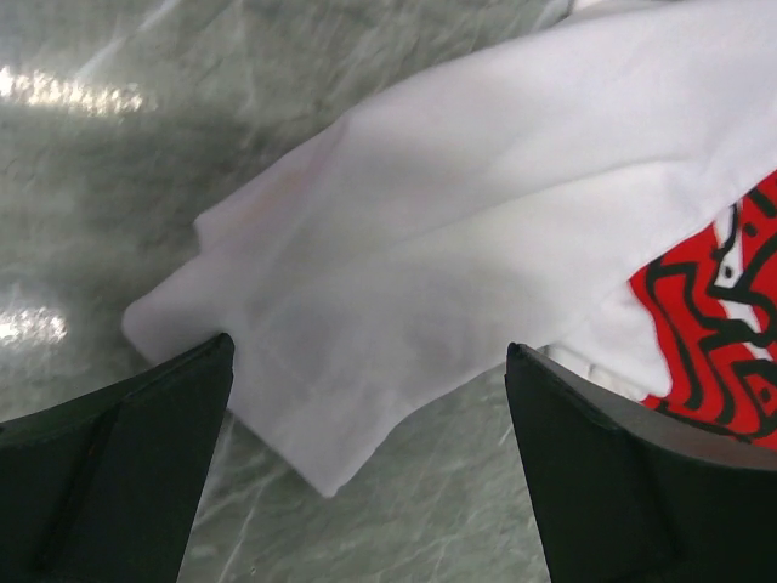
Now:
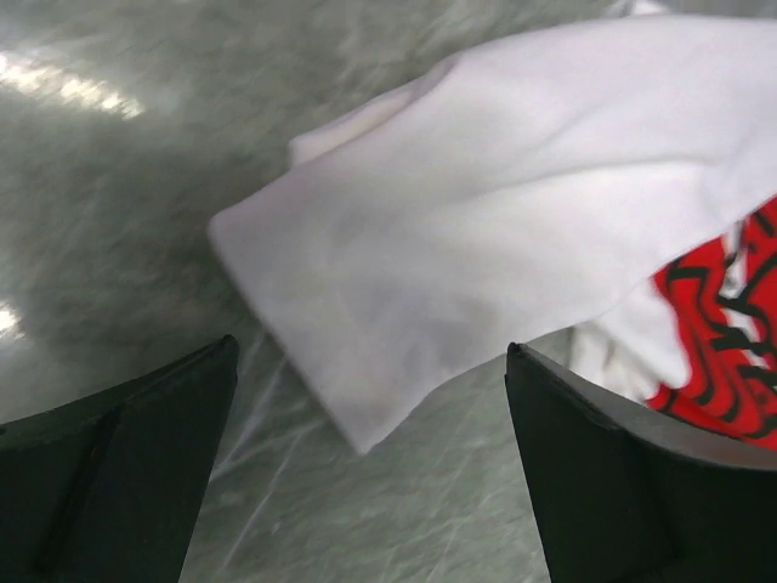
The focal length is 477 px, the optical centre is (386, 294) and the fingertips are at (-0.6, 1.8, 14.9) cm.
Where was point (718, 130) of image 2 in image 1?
[682, 125]
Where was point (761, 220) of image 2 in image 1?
[757, 199]
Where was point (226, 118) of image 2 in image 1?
[127, 208]
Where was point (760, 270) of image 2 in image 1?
[759, 254]
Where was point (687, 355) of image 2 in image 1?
[668, 363]
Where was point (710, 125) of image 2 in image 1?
[673, 122]
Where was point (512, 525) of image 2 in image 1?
[506, 535]
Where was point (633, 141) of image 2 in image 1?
[581, 154]
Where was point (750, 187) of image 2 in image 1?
[735, 173]
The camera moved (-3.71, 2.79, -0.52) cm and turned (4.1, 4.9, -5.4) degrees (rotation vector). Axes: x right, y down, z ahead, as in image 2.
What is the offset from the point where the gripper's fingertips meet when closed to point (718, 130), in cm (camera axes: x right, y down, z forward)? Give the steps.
In image 1: (682, 125)
Lens distortion: small
Corrected for the turn = (682, 125) rotated by (-4.1, -4.9, 5.4) degrees = (635, 194)
Disparity in x = 635 - 718 = -83 px
Pixels from centre = 635 - 386 = 249 px
Depth = (focal length * move right - pixels from centre * move ahead) / disparity = (477 * (-3.71) - 249 * (-0.52)) / (-83) = (-1769.67 - (-129.48)) / (-83) = -1640.19 / (-83) = 19.8 cm
Right of the camera: about 14.0 cm
Down from the camera: about -6.9 cm
From the fingertips = (right, down, depth) - fingertips = (14.0, -6.9, 19.8) - (-0.6, 1.8, 14.9) = (14.6, -8.7, 4.9) cm
Would the fingertips close on that exact spot? no
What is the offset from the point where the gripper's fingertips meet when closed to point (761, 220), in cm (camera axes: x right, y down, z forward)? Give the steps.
In image 1: (757, 199)
Lens distortion: small
Corrected for the turn = (757, 199) rotated by (-4.1, -4.9, 5.4) degrees = (698, 270)
Disparity in x = 698 - 761 = -63 px
Pixels from centre = 698 - 386 = 312 px
Depth = (focal length * move right - pixels from centre * move ahead) / disparity = (477 * (-3.71) - 312 * (-0.52)) / (-63) = (-1769.67 - (-162.24)) / (-63) = -1607.43 / (-63) = 25.5 cm
Right of the camera: about 20.3 cm
Down from the camera: about -4.0 cm
From the fingertips = (right, down, depth) - fingertips = (20.3, -4.0, 25.5) - (-0.6, 1.8, 14.9) = (20.9, -5.8, 10.6) cm
Would the fingertips close on that exact spot? no
